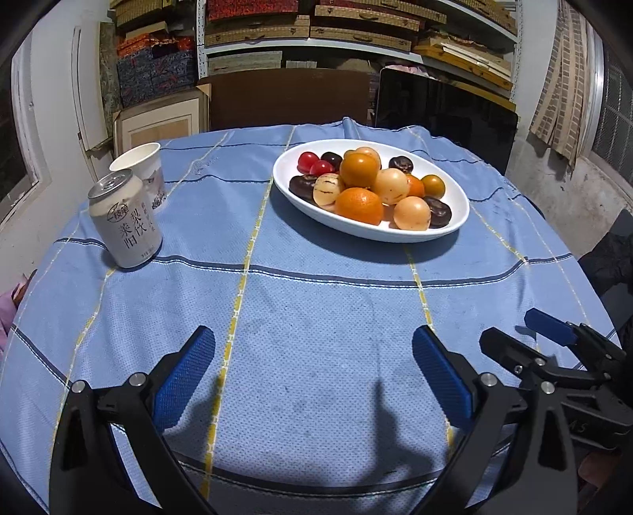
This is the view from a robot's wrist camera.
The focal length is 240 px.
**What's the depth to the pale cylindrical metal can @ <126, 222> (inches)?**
6.8 inches

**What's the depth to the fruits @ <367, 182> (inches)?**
9.0 inches

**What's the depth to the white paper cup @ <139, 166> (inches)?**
8.3 inches

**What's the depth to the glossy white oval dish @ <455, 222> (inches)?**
9.3 inches

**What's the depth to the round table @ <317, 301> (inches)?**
7.6 inches

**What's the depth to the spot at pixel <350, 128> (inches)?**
19.5 inches

